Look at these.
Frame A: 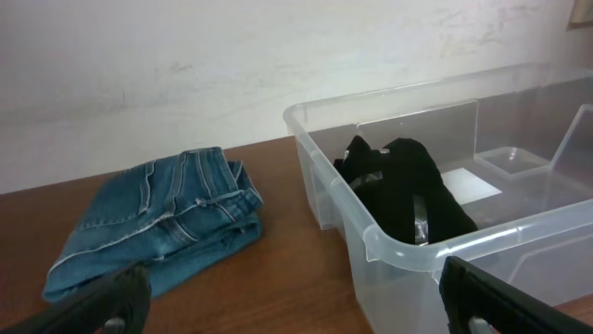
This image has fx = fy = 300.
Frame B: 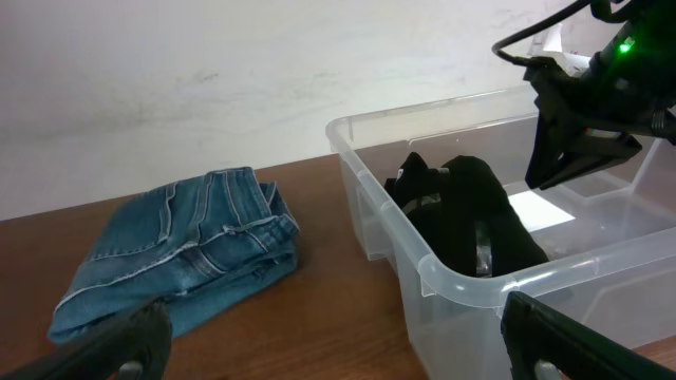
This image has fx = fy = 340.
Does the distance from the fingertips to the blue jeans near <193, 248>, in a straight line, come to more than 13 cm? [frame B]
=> Yes
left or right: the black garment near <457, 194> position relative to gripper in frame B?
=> Right
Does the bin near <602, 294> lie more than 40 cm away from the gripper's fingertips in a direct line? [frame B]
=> No
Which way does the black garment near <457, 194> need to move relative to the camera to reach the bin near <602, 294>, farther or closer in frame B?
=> Closer
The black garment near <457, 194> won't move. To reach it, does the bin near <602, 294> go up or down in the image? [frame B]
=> Up
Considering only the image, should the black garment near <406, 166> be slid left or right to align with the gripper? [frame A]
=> Left
